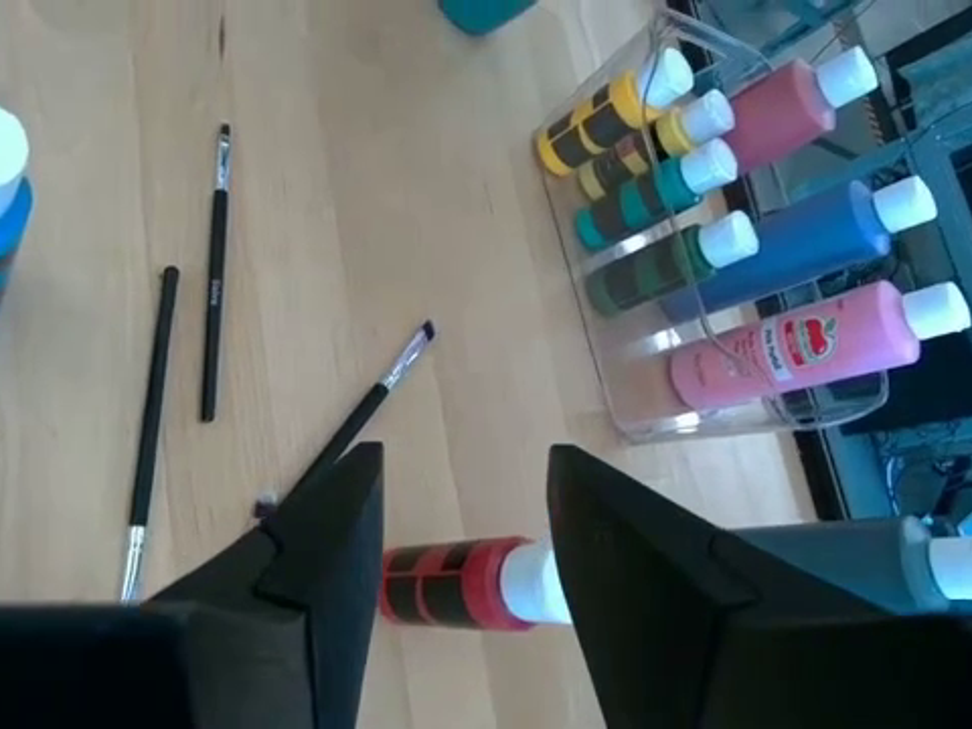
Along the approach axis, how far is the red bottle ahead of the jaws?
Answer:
4.1 inches.
